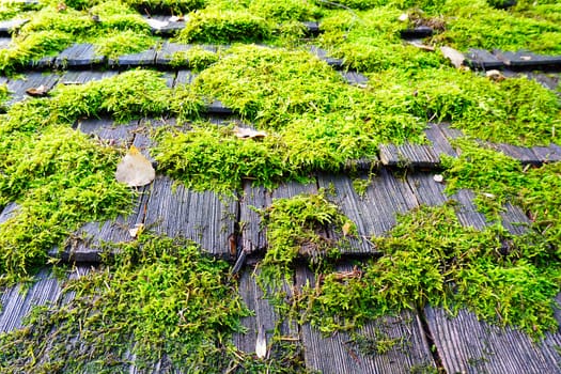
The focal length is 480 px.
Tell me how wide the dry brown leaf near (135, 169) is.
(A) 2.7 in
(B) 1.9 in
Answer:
(B) 1.9 in
